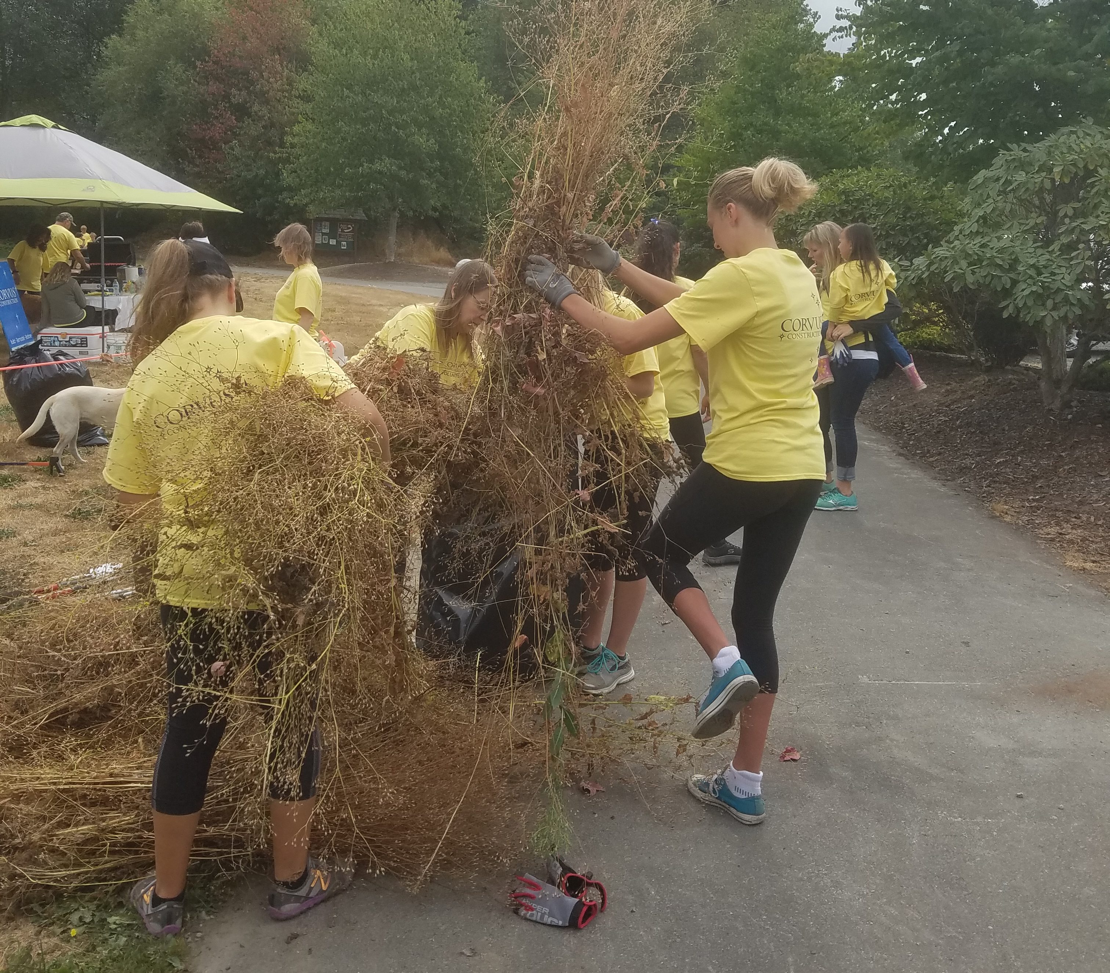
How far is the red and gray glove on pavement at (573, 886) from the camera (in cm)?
273.6
